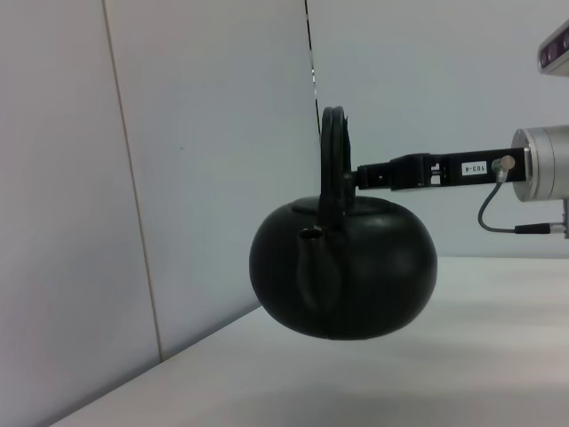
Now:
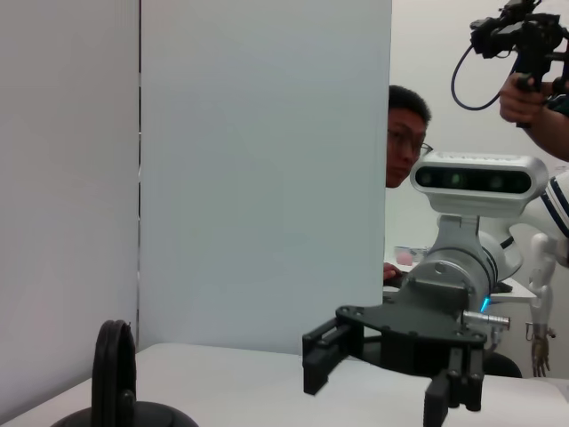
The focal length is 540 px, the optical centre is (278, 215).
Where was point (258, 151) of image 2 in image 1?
[438, 38]
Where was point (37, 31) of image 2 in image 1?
out of view
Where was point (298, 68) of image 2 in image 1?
out of view
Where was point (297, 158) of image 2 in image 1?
[486, 37]
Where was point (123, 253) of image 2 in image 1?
[307, 170]
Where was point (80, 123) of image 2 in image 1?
[251, 40]
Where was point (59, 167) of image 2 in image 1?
[238, 87]
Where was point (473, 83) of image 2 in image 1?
out of view
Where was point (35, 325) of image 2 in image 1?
[238, 239]
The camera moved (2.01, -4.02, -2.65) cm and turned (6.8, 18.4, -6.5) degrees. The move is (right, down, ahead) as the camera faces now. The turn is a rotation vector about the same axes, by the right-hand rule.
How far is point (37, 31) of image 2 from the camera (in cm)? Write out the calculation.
In image 1: out of view, so can't triangulate
Estimated depth ≈ 64.3 cm
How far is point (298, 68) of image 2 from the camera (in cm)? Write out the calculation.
In image 1: out of view, so can't triangulate
Estimated depth ≈ 81.5 cm
